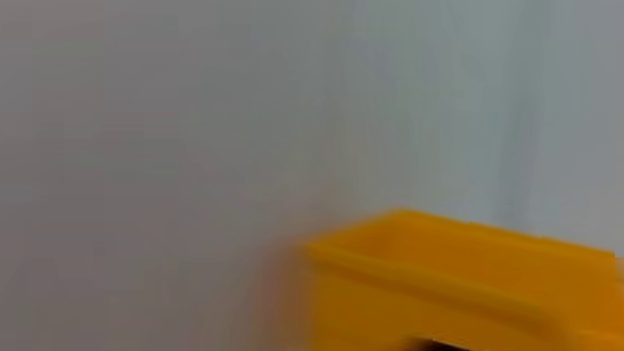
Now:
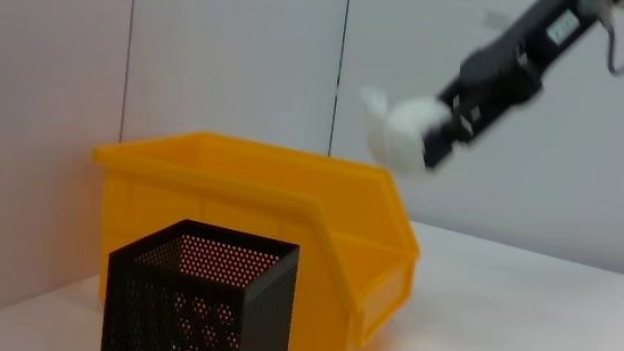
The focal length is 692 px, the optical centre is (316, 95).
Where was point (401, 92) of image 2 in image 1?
out of view
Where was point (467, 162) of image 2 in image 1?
out of view
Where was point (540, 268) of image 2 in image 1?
out of view
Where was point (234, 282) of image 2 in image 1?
out of view
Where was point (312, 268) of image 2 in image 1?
out of view
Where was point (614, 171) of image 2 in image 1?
out of view
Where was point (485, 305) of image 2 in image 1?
out of view
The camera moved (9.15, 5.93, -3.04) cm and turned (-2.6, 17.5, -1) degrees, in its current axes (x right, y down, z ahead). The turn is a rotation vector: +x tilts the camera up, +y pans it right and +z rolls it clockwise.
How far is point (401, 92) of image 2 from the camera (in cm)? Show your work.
Same point in image 1: out of view, so can't triangulate
Estimated depth ≈ 90.3 cm
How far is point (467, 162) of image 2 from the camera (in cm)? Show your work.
Same point in image 1: out of view, so can't triangulate
Estimated depth ≈ 86.5 cm
